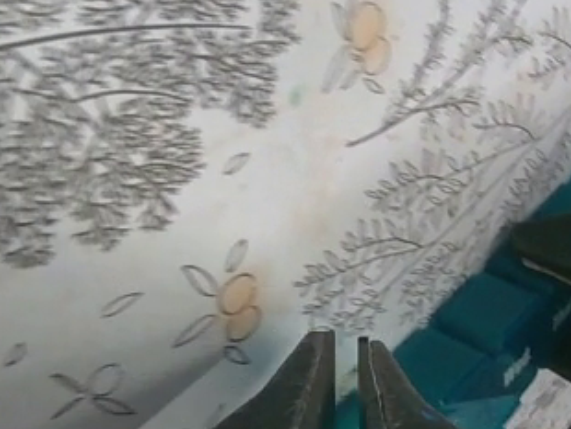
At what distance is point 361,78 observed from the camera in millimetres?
154

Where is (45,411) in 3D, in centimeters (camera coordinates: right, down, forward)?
(-4.0, 3.3, 12.4)

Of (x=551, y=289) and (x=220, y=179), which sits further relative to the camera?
(x=551, y=289)

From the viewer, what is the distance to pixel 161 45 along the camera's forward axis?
117mm

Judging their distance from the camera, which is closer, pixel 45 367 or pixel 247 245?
pixel 45 367

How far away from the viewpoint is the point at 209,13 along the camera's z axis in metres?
0.122

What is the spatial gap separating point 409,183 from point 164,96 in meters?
0.078

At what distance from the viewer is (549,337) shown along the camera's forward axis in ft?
0.708

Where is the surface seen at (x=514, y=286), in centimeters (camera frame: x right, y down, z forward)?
(6.9, 2.1, 21.1)

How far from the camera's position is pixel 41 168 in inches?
4.31

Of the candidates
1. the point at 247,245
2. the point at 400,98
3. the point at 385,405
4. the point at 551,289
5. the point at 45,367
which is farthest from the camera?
the point at 551,289

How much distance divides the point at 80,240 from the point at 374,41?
7.4cm

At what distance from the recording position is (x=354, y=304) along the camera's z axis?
0.181m

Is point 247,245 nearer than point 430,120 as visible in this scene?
Yes

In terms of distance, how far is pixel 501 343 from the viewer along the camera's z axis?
0.196m

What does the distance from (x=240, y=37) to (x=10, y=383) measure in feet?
0.225

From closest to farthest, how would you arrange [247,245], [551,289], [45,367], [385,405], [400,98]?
[385,405], [45,367], [247,245], [400,98], [551,289]

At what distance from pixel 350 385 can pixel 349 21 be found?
0.094m

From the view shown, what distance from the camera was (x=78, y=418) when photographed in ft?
0.426

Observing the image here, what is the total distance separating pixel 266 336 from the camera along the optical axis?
0.522 feet

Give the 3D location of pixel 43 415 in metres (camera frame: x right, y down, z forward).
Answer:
(-0.041, 0.034, 0.124)
